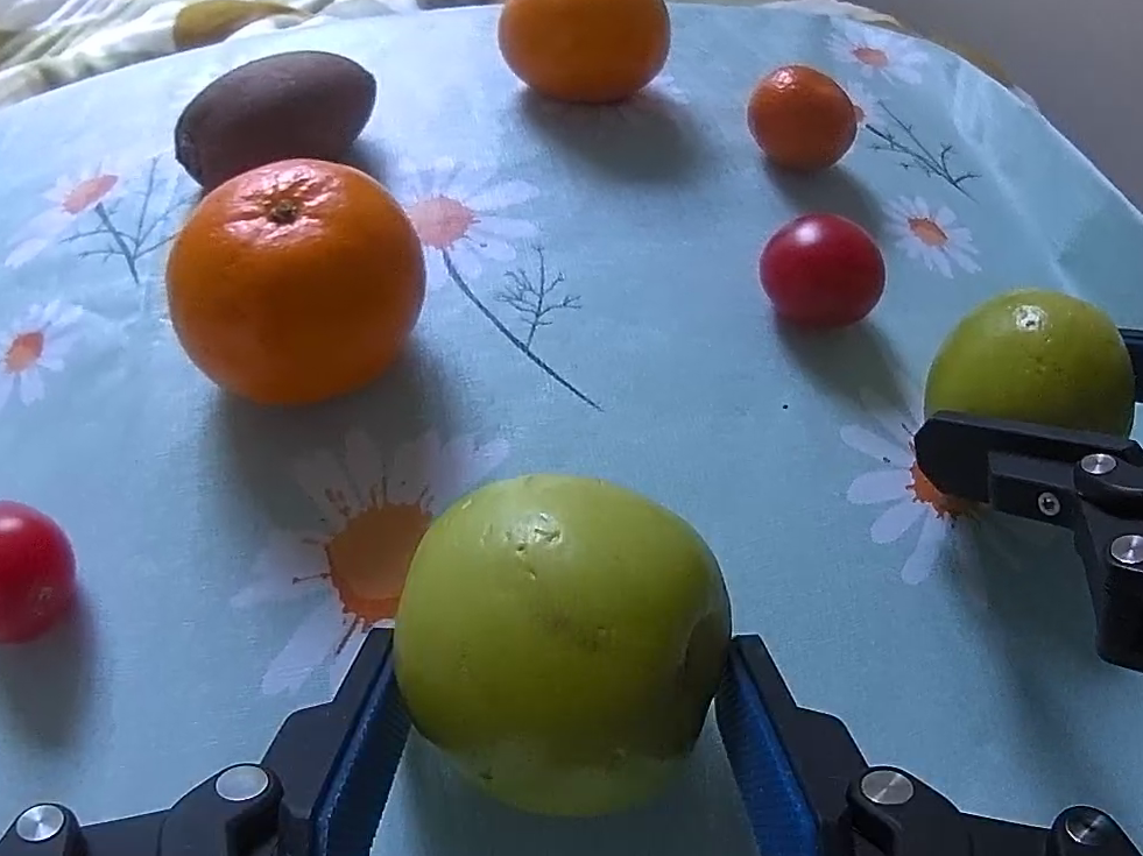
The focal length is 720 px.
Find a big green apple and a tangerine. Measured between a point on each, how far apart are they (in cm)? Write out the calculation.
Big green apple: pixel (562, 612), depth ≈ 8.9 cm
Tangerine: pixel (802, 117), depth ≈ 20.3 cm
Gap in the image plane ≈ 15.0 cm
Depth gap = 20.3 − 8.9 = 11.4 cm
Distance = √(gap in the image plane² + depth gap²) = √(15.0² + 11.4²) = 18.8 cm
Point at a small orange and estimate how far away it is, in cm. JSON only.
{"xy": [296, 264], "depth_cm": 12.8}
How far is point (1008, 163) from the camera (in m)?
0.237
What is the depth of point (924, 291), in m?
0.200
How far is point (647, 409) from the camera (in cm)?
16.8
